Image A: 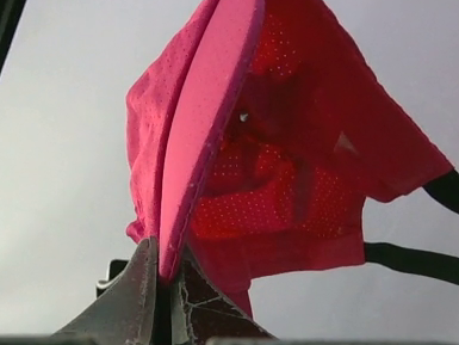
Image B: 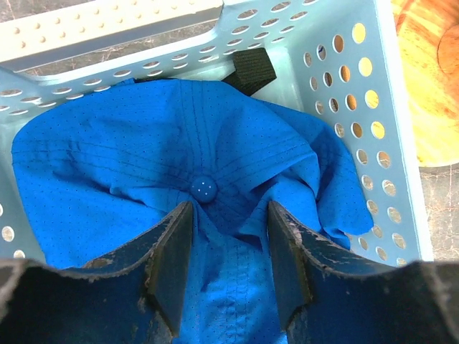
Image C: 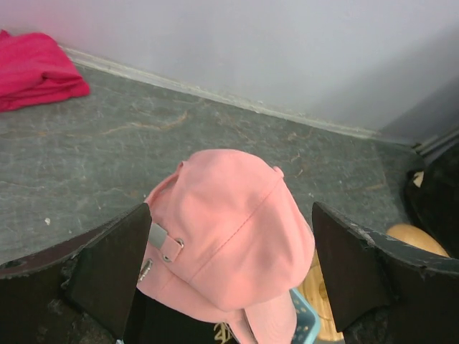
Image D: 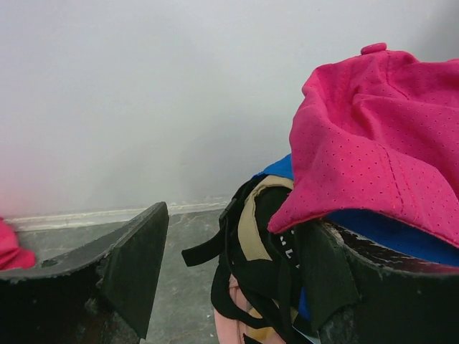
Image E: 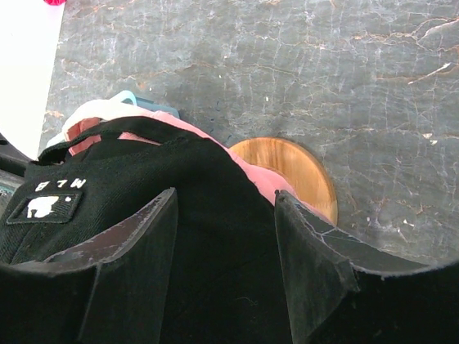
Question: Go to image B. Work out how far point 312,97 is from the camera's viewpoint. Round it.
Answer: Somewhere near 18 centimetres.

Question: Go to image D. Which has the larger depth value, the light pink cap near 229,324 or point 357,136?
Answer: I'd go with the light pink cap near 229,324.

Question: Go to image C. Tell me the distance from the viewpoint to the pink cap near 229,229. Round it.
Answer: Roughly 26 centimetres from the viewpoint.

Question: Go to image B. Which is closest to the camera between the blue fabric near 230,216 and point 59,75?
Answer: Point 59,75 is closer.

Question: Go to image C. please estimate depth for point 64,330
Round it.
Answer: 7 centimetres or so.

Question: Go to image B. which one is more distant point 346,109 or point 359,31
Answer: Point 346,109 is deeper.

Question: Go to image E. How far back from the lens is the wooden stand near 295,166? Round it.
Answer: The camera is 32 centimetres from the wooden stand near 295,166.

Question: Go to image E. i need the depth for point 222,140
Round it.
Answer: Approximately 39 centimetres.

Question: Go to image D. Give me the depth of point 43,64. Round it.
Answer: Depth: 35 centimetres.

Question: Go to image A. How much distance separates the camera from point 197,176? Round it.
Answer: The camera is 11 centimetres from point 197,176.

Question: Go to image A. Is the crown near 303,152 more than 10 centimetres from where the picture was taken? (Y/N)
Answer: Y

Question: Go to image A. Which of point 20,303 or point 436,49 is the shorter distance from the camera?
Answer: The closer one is point 436,49.

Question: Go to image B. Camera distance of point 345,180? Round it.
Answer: Roughly 16 centimetres.

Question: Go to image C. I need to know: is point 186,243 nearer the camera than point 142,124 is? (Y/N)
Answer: Y

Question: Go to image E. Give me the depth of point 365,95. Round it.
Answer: That's 30 centimetres.

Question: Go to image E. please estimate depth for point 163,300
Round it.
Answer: 12 centimetres, roughly.

